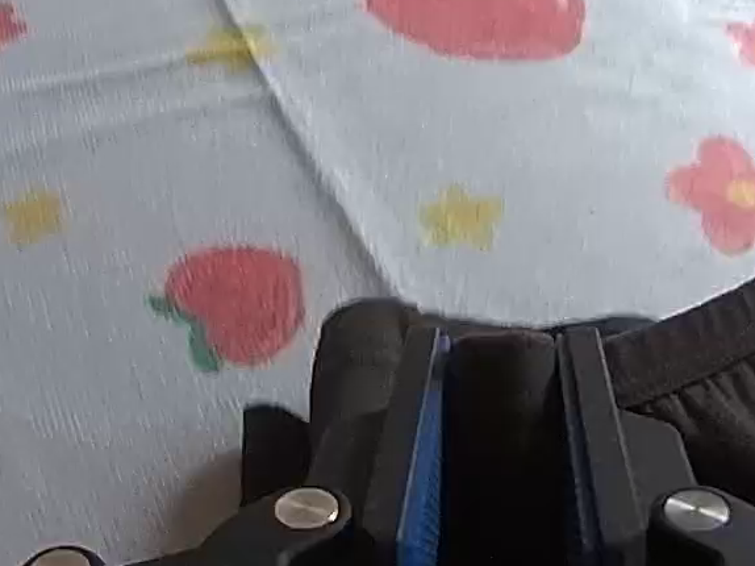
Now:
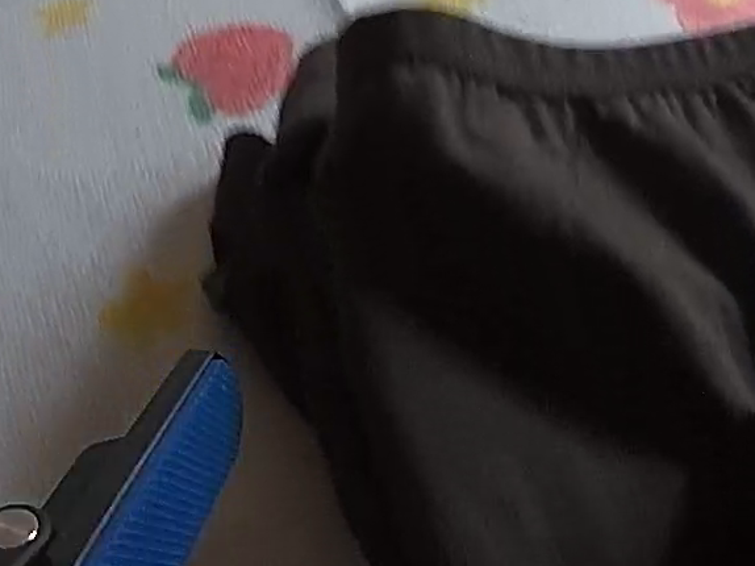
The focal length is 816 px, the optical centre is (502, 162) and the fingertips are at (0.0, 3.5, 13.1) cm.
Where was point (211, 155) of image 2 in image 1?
[224, 417]
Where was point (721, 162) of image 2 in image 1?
out of view
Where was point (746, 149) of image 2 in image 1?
out of view
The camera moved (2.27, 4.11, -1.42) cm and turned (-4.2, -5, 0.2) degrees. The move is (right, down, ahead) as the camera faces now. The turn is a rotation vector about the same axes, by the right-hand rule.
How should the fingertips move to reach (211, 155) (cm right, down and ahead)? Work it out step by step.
Match in image 1: (224, 417)
Lens distortion: too large to triangulate
Depth ≈ 17.4 cm
Right of the camera ≈ -6.5 cm
Down from the camera ≈ -0.1 cm
From the fingertips = (right, down, depth) - fingertips = (-6.5, -0.1, 17.4) - (0.0, 3.5, 13.1) = (-6.5, -3.6, 4.3) cm
Is that point where the fingertips would close? no
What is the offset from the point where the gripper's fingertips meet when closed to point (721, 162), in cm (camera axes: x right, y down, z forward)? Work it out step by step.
Match in image 1: out of view, so can't triangulate
Depth ≈ 14.6 cm
Right of the camera = (x - centre x) × depth / focal length = (721 - 502) × 14.6 / 816 = 3.9 cm
Down from the camera = (y - centre y) × depth / focal length = (162 - 162) × 14.6 / 816 = 0.0 cm
From the fingertips = (right, down, depth) - fingertips = (3.9, 0.0, 14.6) - (0.0, 3.5, 13.1) = (3.9, -3.5, 1.5) cm
Is that point where the fingertips would close? no
